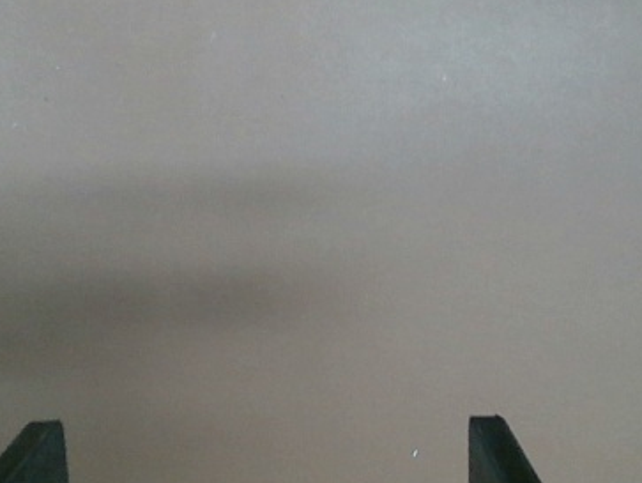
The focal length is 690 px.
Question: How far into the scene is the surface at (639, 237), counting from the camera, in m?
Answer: About 0.573 meters.

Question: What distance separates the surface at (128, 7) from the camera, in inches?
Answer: Maybe 21.6 inches.

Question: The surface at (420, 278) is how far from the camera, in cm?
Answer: About 58.7 centimeters.

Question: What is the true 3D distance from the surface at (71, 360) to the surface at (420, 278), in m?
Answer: The distance is about 0.314 meters.

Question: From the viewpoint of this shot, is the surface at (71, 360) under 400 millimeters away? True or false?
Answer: false

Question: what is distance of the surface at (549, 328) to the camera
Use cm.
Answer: Maybe 59.1 centimeters.

